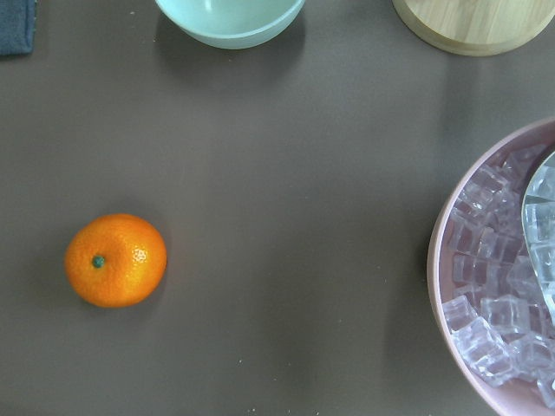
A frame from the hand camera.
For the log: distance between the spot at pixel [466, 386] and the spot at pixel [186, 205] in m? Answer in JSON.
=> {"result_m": 0.272}
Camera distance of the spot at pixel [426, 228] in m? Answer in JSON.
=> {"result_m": 0.333}
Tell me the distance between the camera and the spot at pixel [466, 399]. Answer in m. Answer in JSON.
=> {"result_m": 0.315}
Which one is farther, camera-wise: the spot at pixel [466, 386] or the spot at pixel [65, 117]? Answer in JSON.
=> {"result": "spot at pixel [65, 117]"}
